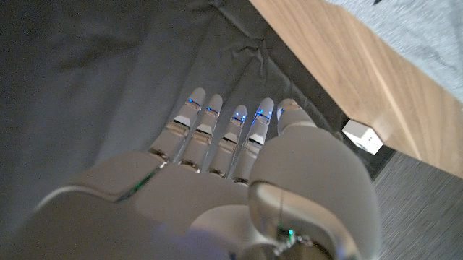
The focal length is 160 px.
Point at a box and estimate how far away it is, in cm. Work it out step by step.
Position in the image: (363, 136)
Opposite edges: (345, 126), (380, 147)
Apparent size = √((380 − 345)² + (147 − 126)²) = 41 px
True size ≈ 13.0 cm
Distance from the camera = focal length × true size / apparent size = 160 × 13.0 / 41 = 50.7 cm
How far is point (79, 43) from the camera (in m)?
0.250
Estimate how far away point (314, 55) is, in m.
0.342
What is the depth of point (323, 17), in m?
0.235
